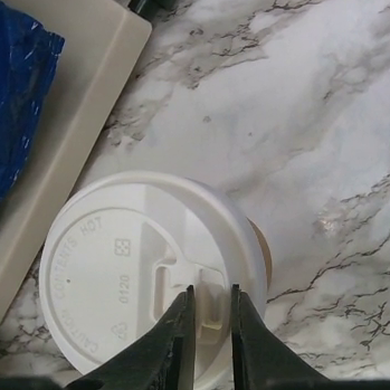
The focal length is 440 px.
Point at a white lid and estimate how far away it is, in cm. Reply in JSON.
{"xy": [124, 267], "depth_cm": 15.7}
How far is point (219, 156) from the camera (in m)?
0.252
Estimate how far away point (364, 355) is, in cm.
23.1
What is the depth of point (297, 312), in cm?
24.1
